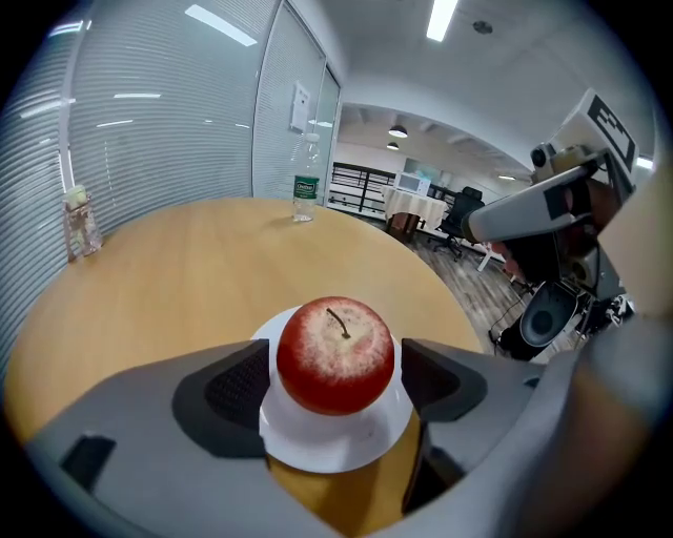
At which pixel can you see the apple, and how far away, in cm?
(334, 355), 6.3 cm

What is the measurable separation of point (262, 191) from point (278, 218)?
0.807 metres

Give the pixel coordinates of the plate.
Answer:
[334, 446]

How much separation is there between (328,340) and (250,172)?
1.147m

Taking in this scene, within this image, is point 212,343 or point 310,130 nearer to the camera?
point 212,343

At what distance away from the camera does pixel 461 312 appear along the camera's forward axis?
0.680ft

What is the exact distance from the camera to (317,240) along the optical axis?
335 millimetres

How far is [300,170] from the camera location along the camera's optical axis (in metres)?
0.353

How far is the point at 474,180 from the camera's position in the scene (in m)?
2.546

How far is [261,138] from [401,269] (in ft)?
3.782

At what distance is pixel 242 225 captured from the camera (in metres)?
0.348

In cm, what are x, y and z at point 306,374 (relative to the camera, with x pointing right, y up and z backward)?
(-1.4, -5.0, -6.7)

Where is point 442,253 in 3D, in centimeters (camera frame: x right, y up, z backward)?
(123.8, 18.5, -166.0)

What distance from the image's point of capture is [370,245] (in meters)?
0.345

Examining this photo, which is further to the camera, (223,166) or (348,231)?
(223,166)

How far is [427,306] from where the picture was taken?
21.2 cm

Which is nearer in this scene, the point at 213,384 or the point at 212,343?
the point at 213,384

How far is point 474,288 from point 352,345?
1.717m

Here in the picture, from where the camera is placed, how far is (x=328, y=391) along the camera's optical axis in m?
0.064
